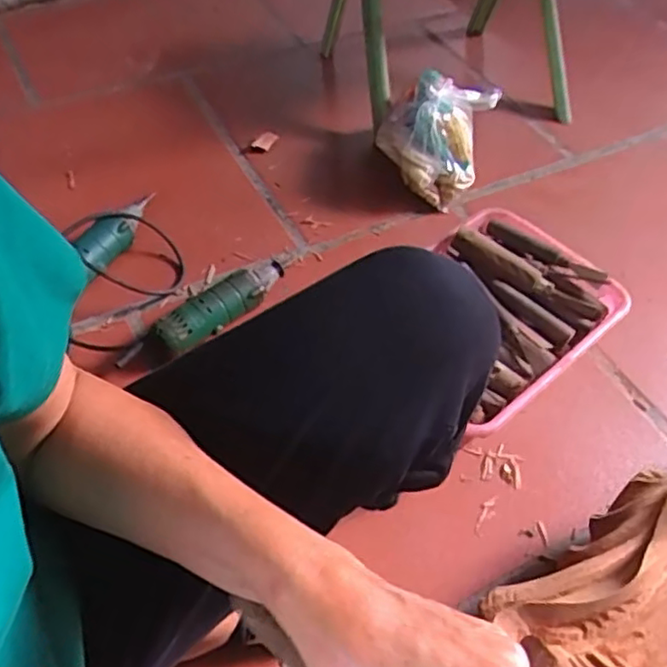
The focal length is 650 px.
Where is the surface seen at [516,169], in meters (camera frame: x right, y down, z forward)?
(0.328, -0.295, 1.172)

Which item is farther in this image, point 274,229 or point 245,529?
point 274,229

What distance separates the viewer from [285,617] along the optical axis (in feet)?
0.876

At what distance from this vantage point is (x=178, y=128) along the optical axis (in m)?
1.053

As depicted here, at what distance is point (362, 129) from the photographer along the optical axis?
1127 millimetres

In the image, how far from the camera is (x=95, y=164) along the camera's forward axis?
101.7cm

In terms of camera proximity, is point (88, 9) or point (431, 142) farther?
point (88, 9)

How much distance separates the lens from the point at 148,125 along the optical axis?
104.7cm

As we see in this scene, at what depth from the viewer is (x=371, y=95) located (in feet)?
3.338

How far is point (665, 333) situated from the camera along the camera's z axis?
888 mm

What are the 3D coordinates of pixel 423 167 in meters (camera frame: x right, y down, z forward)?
(0.136, -0.251, 0.987)

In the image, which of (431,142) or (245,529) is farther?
(431,142)

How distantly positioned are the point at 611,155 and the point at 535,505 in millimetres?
702

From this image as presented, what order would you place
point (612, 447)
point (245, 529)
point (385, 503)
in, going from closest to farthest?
1. point (245, 529)
2. point (385, 503)
3. point (612, 447)

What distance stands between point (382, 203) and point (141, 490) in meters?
0.787

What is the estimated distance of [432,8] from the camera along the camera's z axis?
4.730 feet

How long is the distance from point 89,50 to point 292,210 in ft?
1.702

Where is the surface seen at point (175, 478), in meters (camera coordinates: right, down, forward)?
(-0.079, 0.072, 0.325)

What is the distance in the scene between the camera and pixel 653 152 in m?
1.143

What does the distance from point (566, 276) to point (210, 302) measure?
0.452m

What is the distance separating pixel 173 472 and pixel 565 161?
41.22 inches

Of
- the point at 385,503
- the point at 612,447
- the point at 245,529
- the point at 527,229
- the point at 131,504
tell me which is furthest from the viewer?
the point at 527,229

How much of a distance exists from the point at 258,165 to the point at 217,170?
65 mm
